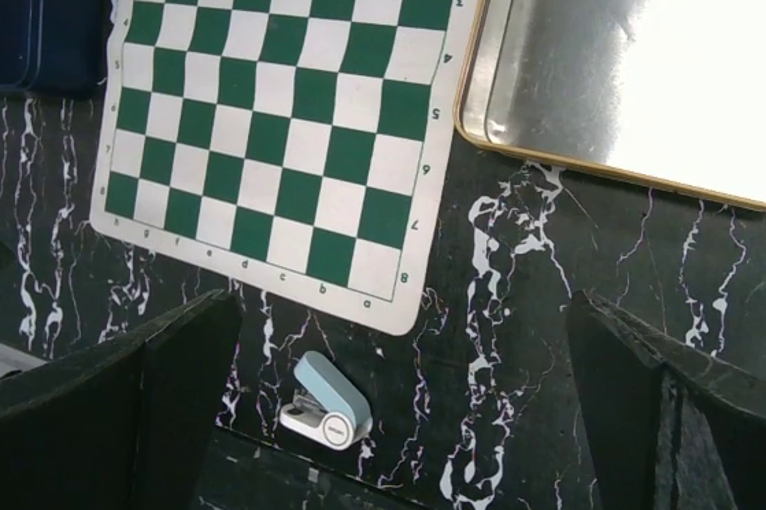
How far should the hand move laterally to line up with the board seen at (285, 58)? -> left by 9.5 cm
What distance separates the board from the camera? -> 43.8 cm
